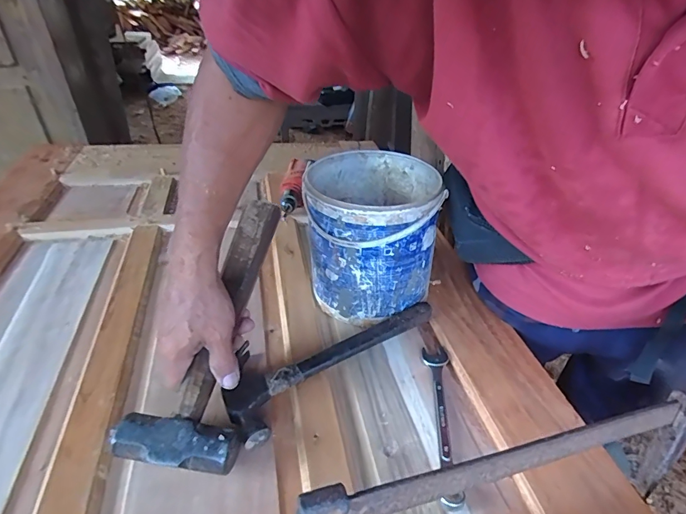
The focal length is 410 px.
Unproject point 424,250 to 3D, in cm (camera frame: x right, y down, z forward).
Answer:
(10.7, -0.9, 52.0)

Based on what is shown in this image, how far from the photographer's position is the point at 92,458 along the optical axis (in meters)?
0.41

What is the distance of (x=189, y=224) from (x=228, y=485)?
24.3 centimetres

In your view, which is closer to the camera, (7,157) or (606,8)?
(606,8)

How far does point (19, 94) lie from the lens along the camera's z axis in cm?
105.2

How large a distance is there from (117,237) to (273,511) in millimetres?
543

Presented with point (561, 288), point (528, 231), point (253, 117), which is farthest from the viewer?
point (561, 288)

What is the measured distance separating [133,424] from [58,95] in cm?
101.4

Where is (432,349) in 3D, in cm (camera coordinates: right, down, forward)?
(12.2, 12.4, 53.9)

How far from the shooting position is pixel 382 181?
2.045 feet

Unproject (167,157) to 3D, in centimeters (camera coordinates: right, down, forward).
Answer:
(-40.3, -23.2, 99.9)

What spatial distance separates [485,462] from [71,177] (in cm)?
95.4

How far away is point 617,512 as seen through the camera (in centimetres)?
36.6

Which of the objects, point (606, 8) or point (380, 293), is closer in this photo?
point (606, 8)

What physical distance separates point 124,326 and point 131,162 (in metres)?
0.55

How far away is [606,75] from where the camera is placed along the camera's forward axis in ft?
0.68

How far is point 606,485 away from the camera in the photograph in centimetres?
38.2

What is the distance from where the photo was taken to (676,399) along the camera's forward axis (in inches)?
12.68

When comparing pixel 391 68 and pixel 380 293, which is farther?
pixel 380 293

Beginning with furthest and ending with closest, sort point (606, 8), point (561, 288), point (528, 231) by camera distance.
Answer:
1. point (561, 288)
2. point (528, 231)
3. point (606, 8)

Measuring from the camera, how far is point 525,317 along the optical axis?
55.1cm

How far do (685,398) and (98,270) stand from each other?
0.74 m

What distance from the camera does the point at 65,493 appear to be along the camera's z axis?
385 millimetres
